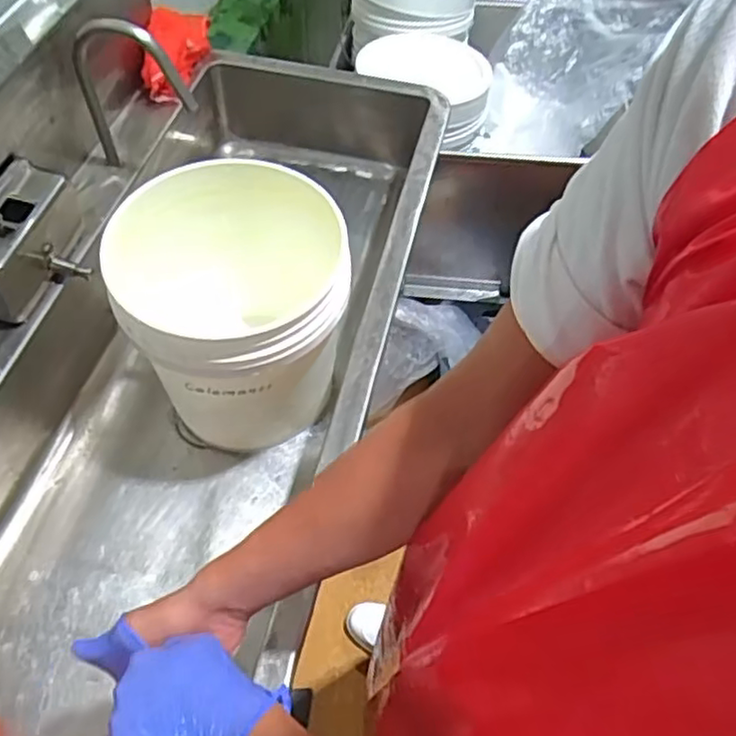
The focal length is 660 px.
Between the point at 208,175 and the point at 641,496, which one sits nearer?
the point at 641,496

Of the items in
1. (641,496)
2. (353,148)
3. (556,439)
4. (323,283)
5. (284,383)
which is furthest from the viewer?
(353,148)

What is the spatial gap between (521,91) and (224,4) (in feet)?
2.566

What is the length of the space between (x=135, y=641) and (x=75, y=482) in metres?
0.477

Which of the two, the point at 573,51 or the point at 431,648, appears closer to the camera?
the point at 431,648

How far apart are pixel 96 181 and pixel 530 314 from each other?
0.883 meters

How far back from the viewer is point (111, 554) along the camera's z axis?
35.33 inches

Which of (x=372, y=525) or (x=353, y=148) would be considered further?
(x=353, y=148)

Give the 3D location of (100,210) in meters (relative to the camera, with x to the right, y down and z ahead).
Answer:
(-0.411, -0.242, 0.997)

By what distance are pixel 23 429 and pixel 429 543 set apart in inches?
28.61

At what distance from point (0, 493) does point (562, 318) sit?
89.4cm

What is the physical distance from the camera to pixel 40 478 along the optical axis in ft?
3.299

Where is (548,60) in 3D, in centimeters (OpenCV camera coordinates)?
(45.0, -76.7, 163.6)

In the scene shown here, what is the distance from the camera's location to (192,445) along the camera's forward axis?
100.8 centimetres

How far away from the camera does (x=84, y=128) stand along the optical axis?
1044 millimetres

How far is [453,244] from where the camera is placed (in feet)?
5.640

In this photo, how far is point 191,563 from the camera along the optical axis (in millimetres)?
889

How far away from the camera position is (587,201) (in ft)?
1.074

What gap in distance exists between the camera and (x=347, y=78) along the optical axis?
4.074ft

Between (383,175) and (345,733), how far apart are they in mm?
1268

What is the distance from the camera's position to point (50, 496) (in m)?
0.960

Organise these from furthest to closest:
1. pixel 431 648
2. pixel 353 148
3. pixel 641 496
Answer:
pixel 353 148, pixel 431 648, pixel 641 496

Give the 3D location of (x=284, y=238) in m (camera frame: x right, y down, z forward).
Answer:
(-0.130, -0.201, 1.016)
